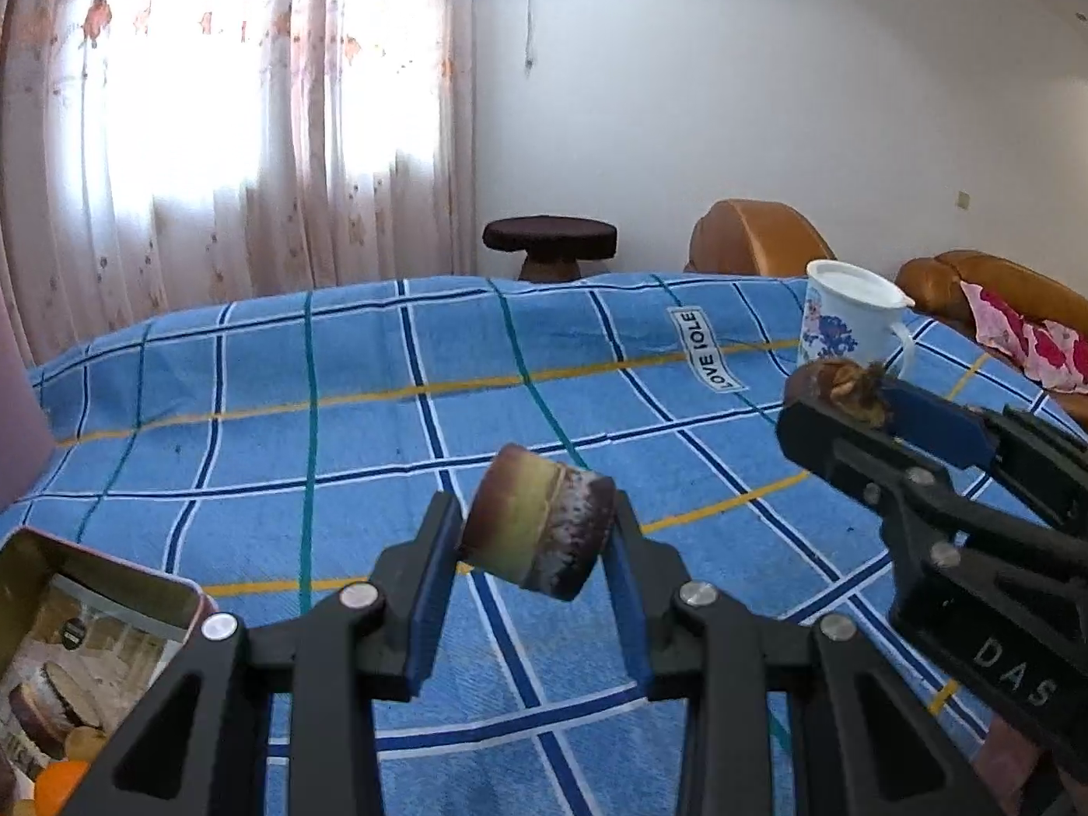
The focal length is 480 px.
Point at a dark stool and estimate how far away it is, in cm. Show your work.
Location: (553, 240)
Opposite edges: (491, 249), (615, 249)
Size in pixels = 615 - 491 = 124 px
True size ≈ 54.5 cm
Depth = focal length * true size / size in pixels = 480 * 54.5 / 124 = 211.0 cm
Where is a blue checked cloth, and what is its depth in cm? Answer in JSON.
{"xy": [203, 430], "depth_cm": 28.1}
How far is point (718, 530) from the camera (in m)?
0.221
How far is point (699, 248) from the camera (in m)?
1.793
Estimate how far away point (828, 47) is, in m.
1.613
